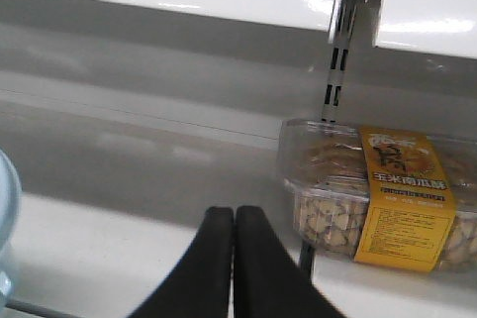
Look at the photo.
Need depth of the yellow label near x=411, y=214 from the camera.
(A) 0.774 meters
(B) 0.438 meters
(B) 0.438 meters
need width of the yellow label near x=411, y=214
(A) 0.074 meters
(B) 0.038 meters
(A) 0.074 meters
